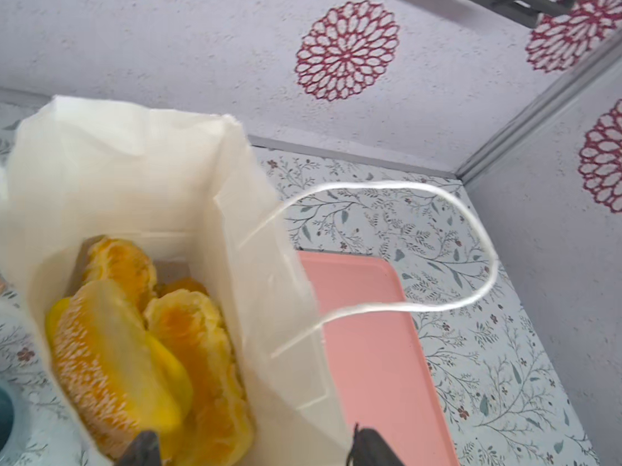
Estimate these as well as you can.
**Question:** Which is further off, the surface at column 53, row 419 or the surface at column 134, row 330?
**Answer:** The surface at column 53, row 419

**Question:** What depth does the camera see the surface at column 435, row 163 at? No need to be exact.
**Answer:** Approx. 93 cm

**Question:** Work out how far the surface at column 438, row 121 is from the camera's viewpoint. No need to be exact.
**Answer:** Approx. 81 cm

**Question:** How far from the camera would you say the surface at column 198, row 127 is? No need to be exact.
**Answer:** Approx. 25 cm

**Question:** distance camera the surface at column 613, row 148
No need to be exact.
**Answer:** Approx. 75 cm

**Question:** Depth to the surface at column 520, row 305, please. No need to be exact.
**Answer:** Approx. 80 cm

